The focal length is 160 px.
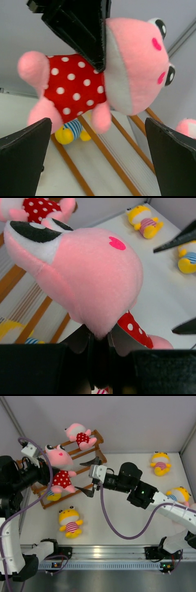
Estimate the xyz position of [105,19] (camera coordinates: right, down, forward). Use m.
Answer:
(0.008, -0.085, 0.171)

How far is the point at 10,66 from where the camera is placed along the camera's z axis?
0.65 meters

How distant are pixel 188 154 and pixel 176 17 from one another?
71.3 cm

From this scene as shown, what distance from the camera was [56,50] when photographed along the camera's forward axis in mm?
639

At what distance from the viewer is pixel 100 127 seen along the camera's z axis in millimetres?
194

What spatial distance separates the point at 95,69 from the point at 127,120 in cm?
73.9

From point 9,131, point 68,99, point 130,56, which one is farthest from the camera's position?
point 9,131

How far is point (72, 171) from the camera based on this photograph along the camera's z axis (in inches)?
21.10

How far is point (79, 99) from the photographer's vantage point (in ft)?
0.61

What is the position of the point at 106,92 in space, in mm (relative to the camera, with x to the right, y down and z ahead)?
(11, -6, 192)

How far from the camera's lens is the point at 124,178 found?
0.45m

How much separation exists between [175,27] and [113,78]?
0.64 metres

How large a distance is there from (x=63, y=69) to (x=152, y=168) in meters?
0.49

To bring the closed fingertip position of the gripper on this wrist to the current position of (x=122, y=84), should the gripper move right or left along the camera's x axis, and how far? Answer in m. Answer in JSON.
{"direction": "right", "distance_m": 0.026}

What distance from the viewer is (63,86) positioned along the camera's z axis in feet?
0.59

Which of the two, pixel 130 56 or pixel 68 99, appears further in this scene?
pixel 68 99

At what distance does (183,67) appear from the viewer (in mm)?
683

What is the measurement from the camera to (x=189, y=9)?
2.018ft

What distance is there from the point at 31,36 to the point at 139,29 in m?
0.53

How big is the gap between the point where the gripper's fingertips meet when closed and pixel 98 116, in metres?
0.04

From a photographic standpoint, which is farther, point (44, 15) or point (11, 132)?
point (11, 132)

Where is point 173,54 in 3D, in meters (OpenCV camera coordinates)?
(0.351, -0.201, 0.733)

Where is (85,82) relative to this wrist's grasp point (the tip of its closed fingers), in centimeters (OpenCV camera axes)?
(-1.4, -3.9, 3.7)

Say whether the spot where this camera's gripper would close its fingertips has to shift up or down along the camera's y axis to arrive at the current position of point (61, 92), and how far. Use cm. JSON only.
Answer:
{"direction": "up", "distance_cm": 2.8}

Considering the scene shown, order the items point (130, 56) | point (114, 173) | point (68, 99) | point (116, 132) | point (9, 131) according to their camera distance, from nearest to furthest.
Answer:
1. point (130, 56)
2. point (68, 99)
3. point (9, 131)
4. point (114, 173)
5. point (116, 132)

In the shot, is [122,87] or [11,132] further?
[11,132]

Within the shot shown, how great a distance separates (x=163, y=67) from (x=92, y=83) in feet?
0.26
